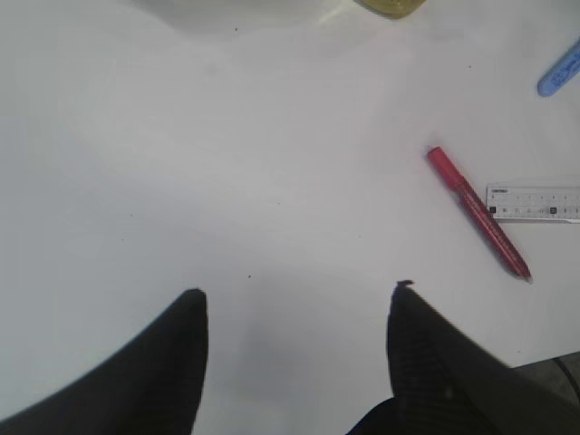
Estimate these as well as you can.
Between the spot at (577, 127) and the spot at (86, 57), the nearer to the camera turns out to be the spot at (86, 57).
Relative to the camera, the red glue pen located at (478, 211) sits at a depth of 13.6 inches.
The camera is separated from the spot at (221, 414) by 12.7 inches.
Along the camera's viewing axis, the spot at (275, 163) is 13.0 inches out.
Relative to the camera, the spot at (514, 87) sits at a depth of 14.3 inches.
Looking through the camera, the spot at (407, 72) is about 13.7 inches away.
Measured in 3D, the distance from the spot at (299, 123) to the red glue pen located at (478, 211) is 6.0 inches.
